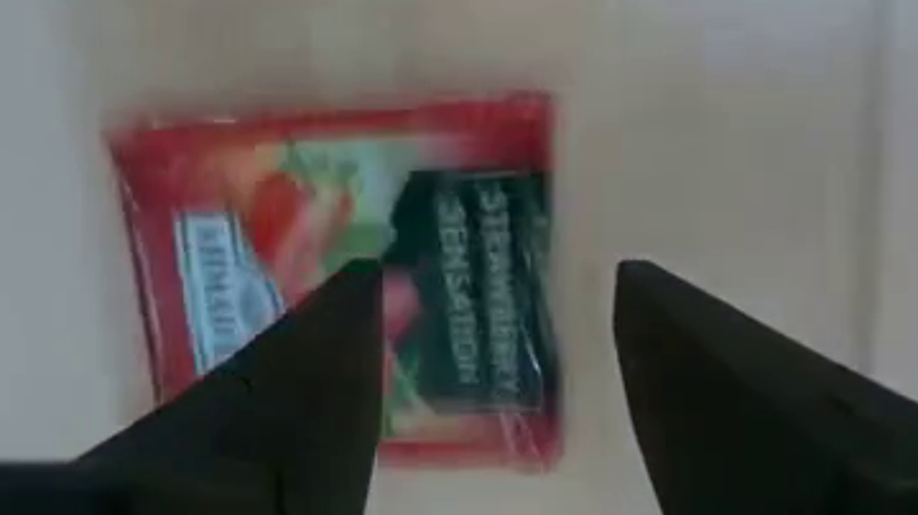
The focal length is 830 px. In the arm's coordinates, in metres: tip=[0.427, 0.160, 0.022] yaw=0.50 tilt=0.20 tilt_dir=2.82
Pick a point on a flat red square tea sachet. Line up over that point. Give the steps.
Flat red square tea sachet: pixel (327, 205)
Spot straight below the gripper: (505, 234)
Error right in the image ≈ -0.028 m
Error up in the image ≈ 0.004 m
Image right, in the arm's axes = (cos(yaw), sin(yaw)) = (cos(0.50), sin(0.50)) = (0.878, 0.479)
Image up, in the arm's axes = (-sin(yaw), cos(yaw)) = (-0.479, 0.878)
Move = error right * image right + error up * image up = -0.028 * (0.878, 0.479) + 0.004 * (-0.479, 0.878) = (-0.027, -0.010) m
Target = tip + move = (0.427, 0.160) + (-0.027, -0.010) = (0.400, 0.150) m
Length of the move = sqrt((-0.027)^2 + (-0.010)^2) = 0.029 m
Lined up already (within 0.02 m)? 0.029 >= 0.02, so no
